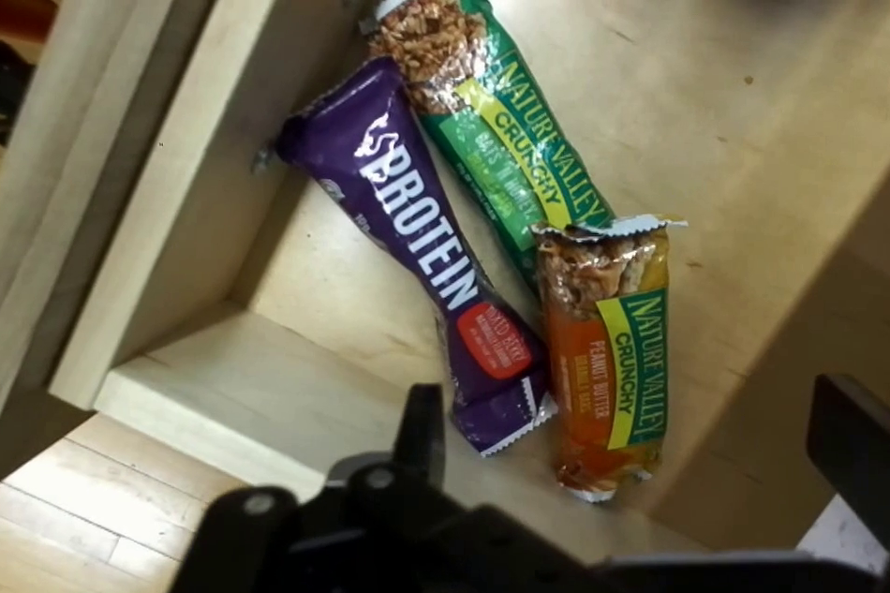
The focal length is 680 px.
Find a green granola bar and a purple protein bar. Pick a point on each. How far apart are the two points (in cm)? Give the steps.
Green granola bar: pixel (518, 151), depth ≈ 23.4 cm
Purple protein bar: pixel (410, 207), depth ≈ 23.0 cm
Offset in the image plane ≈ 4.1 cm
Depth offset = 23.4 - 23.0 = 0.4 cm
Distance = sqrt(offset in the image plane^2 + depth offset^2) = sqrt(4.1^2 + 0.4^2) = 4.1 cm
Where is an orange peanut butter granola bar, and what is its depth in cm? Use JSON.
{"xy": [601, 374], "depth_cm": 24.3}
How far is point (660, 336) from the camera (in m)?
0.240
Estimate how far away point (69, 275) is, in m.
0.165
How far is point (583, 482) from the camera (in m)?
0.274
